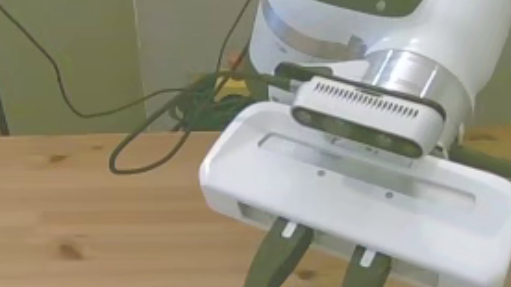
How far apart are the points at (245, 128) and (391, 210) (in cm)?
11.4
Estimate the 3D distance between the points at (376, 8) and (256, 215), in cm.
15.7
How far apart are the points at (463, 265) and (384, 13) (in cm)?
17.5
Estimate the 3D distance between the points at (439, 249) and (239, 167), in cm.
13.6
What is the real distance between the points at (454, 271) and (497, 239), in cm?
3.0
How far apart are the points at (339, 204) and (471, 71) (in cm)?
13.2
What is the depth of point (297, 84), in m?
0.484
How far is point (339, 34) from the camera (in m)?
0.497
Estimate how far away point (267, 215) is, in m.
0.482
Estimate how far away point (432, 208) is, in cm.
42.6
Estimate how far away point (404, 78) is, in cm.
45.3
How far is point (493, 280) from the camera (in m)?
0.396
